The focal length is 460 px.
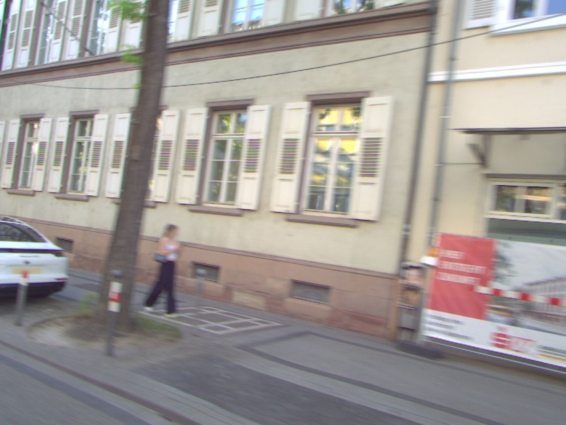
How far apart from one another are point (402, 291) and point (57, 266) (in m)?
6.10

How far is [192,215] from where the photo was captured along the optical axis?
11.5m

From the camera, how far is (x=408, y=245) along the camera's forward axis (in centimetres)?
852

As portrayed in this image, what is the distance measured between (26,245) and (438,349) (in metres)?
7.16

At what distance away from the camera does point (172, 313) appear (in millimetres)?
7939

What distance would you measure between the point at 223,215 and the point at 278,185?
63.8 inches

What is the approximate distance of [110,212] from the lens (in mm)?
13100

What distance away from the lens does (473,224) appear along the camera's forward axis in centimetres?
798

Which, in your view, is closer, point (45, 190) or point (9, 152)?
point (45, 190)

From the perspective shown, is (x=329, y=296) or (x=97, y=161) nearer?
(x=329, y=296)

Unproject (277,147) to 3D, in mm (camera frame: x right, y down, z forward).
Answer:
(-129, -1402, 10392)

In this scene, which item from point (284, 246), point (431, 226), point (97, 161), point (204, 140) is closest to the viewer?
point (431, 226)

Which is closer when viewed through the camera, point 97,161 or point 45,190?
point 97,161

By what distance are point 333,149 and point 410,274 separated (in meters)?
3.13

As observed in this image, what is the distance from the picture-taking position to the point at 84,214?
13730mm

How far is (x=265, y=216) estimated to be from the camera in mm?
10322

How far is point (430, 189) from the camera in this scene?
8.44 meters

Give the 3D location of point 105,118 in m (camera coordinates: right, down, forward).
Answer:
(-5.22, -2.64, 13.65)

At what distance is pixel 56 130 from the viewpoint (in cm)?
1491

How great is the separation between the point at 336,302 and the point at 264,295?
171 cm

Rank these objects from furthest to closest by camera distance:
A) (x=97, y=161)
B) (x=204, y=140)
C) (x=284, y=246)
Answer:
(x=97, y=161)
(x=204, y=140)
(x=284, y=246)

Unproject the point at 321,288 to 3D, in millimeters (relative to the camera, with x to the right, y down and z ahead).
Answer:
(803, 1519, 9372)

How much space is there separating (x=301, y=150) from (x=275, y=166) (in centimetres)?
76
